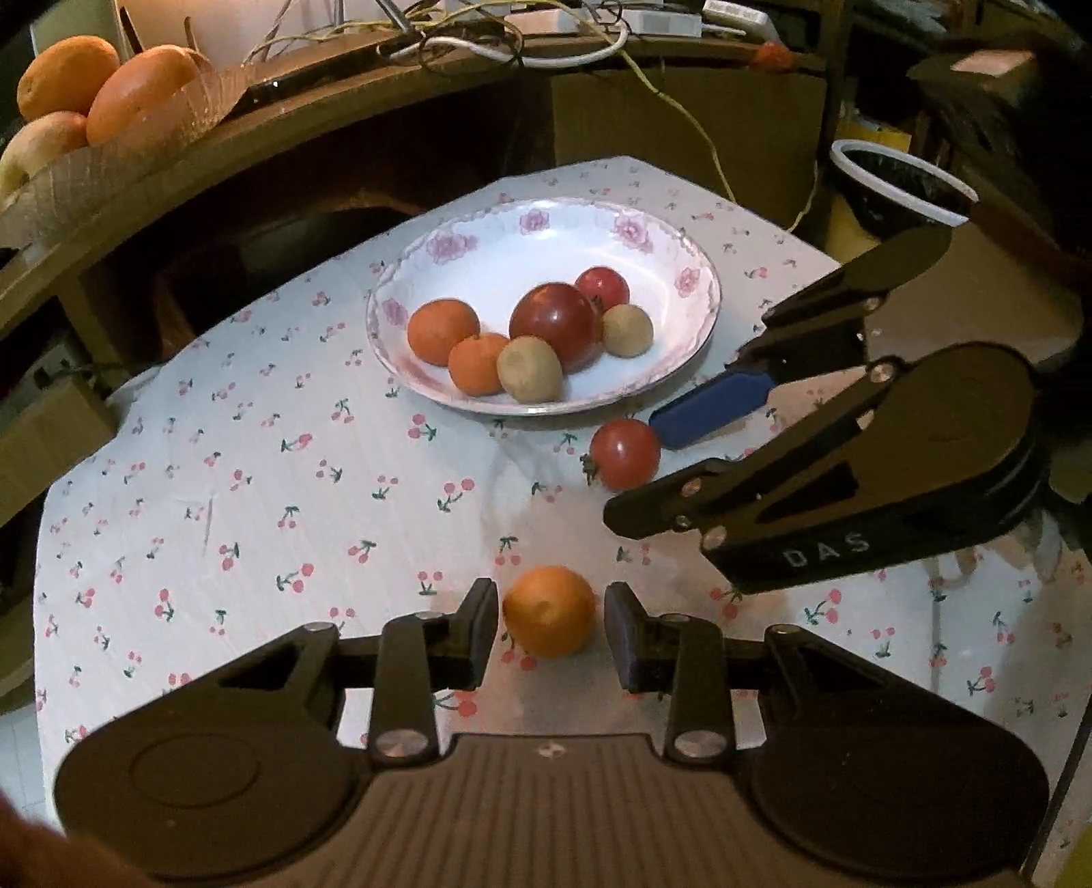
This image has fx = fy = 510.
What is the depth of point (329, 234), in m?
0.36
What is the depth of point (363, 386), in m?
0.25
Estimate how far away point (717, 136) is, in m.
0.44
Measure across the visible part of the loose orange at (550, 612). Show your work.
Real size ≈ 3.0 cm
Edges: (542, 566), (558, 656)
Apparent size = √((558 − 542)² + (656 − 566)²) = 91 px
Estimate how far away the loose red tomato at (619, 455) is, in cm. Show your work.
Real size ≈ 2.9 cm
Edges: (593, 467), (659, 439)
Apparent size = √((659 − 593)² + (467 − 439)²) = 72 px
Distance = focal length × real size ÷ apparent size = 510 × 2.9 ÷ 72 = 20.5 cm
